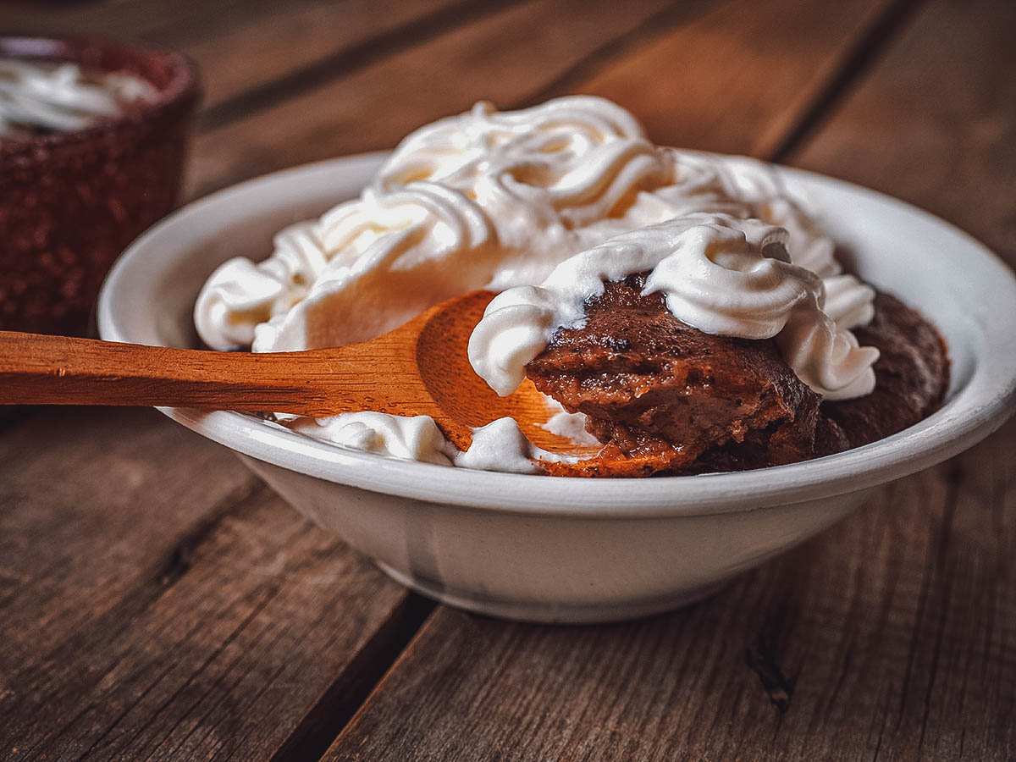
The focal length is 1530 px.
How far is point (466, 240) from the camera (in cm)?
25.9
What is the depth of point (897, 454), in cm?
22.3
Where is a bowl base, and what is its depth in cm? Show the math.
Pixel: (554, 610)
Opposite edges: (374, 562), (725, 586)
Apparent span = √((725 − 374)² + (586 − 562)²) = 352 px
Actual span ≈ 5.8 cm
Depth = focal length × actual span ÷ apparent span = 1530 × 5.8 ÷ 352 = 25.2 cm
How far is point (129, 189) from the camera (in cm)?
32.4
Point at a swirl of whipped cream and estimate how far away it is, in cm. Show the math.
Pixel: (489, 223)
Opposite edges: (205, 289), (759, 162)
Apparent span = √((759 − 205)² + (289 − 162)²) = 568 px
Actual span ≈ 10.1 cm
Depth = focal length × actual span ÷ apparent span = 1530 × 10.1 ÷ 568 = 27.2 cm
